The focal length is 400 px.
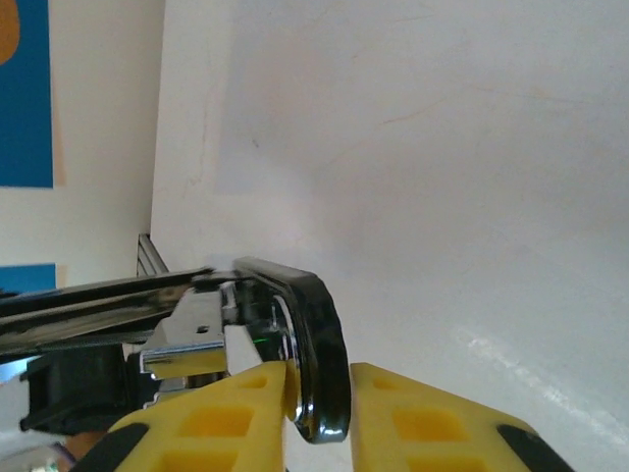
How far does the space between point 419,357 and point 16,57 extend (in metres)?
0.618

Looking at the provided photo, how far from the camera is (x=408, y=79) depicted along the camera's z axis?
18.6 centimetres

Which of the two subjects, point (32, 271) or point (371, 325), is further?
point (32, 271)

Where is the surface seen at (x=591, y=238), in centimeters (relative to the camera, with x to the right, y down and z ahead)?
(8.8, 0.1, 12.5)

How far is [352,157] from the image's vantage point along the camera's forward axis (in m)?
0.221

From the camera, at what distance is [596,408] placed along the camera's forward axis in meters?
0.126

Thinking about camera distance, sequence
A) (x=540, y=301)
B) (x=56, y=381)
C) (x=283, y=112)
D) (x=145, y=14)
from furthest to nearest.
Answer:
(x=145, y=14) → (x=56, y=381) → (x=283, y=112) → (x=540, y=301)

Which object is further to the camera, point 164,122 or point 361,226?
point 164,122

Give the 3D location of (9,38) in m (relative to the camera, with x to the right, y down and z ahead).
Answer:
(-0.387, -0.251, 0.508)

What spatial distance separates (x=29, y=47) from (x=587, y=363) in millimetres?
670

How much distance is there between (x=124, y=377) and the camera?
1.311ft

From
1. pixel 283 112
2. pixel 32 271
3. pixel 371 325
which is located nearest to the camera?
pixel 371 325

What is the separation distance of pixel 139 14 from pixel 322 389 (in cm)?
65.8

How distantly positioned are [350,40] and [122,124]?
50.7 centimetres

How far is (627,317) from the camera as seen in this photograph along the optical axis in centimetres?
11.8

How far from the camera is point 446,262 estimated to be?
17.2cm

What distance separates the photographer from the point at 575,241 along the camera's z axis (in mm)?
129

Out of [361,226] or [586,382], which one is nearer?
[586,382]

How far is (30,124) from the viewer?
21.61 inches

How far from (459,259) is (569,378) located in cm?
5.7

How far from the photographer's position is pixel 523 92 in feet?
0.466

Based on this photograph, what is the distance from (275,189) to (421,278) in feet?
0.476

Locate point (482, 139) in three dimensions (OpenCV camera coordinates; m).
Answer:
(0.066, -0.038, 0.156)
